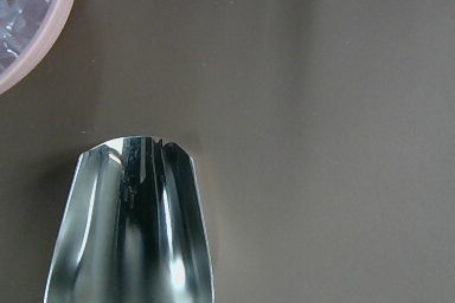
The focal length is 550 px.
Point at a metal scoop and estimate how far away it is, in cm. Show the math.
Position in the image: (129, 283)
Edges: (53, 257), (212, 291)
Span in the image = √((212 - 53)² + (291 - 257)²) = 163 px
True span ≈ 9.5 cm
Distance = focal length × true span / span in the image = 550 × 9.5 / 163 = 32.1 cm
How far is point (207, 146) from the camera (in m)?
0.357
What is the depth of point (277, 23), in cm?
36.1
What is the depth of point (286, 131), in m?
0.360
